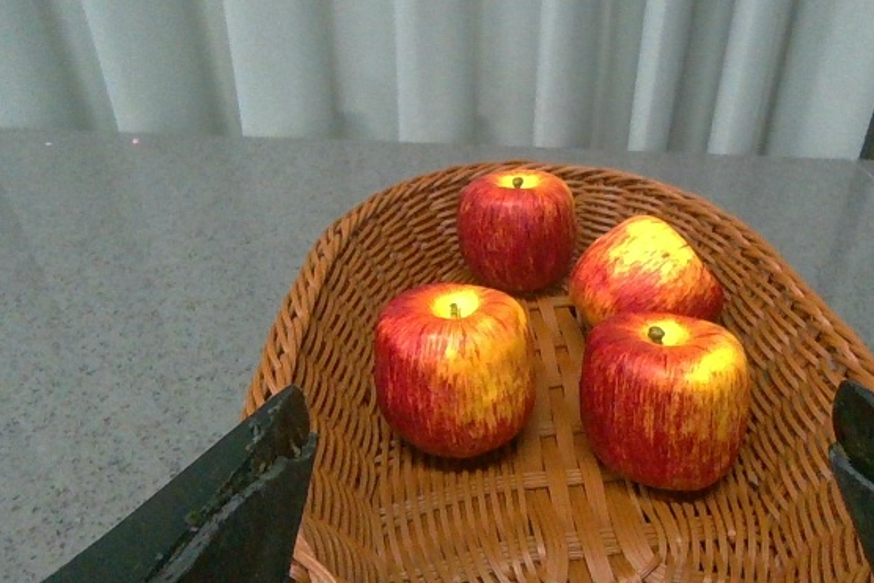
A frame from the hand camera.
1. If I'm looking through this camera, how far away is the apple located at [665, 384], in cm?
About 22.7 centimeters.
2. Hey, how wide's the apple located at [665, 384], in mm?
About 65 millimeters.
